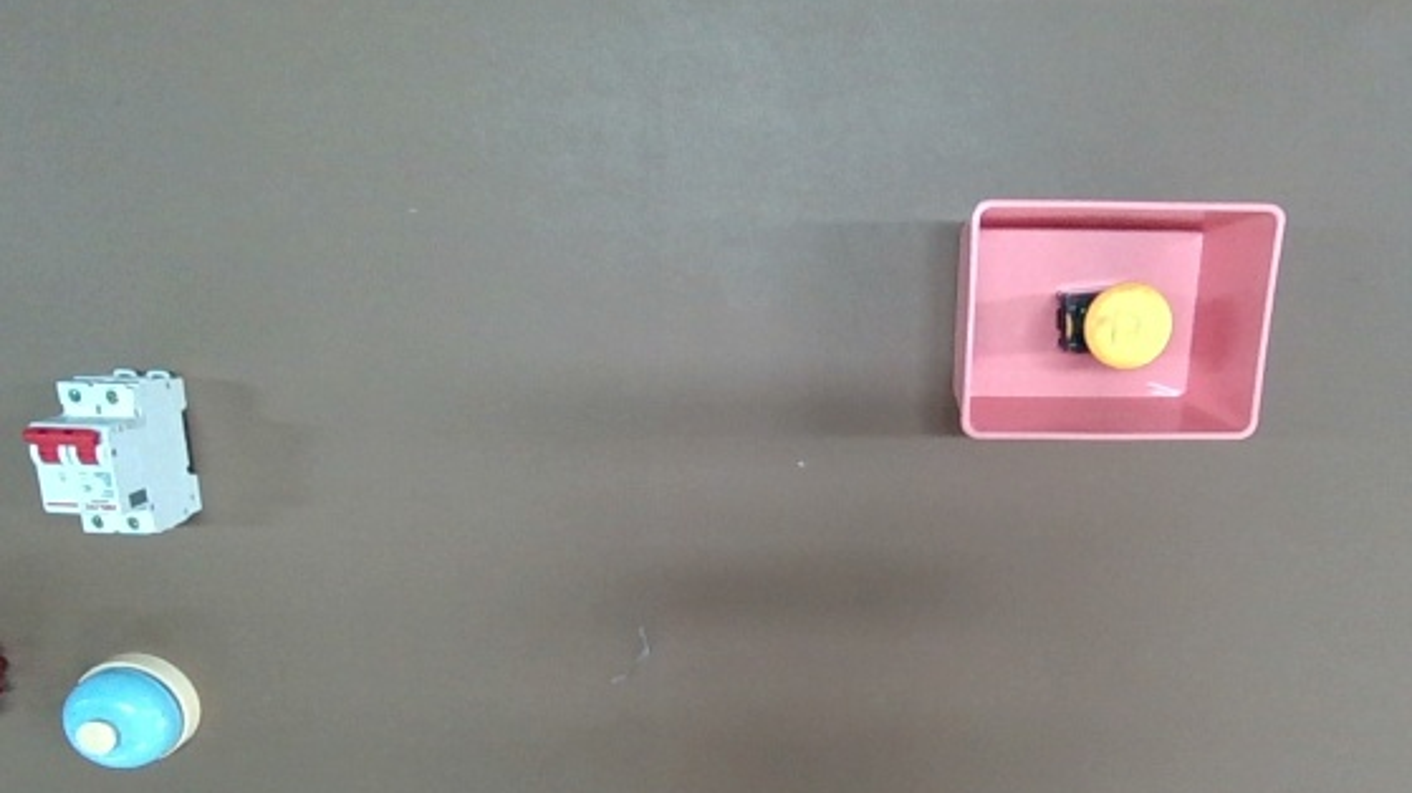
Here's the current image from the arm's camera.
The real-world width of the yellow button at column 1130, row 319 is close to 0.039 meters.
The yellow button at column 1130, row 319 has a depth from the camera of 0.445 meters.
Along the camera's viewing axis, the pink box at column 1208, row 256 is 0.509 meters out.
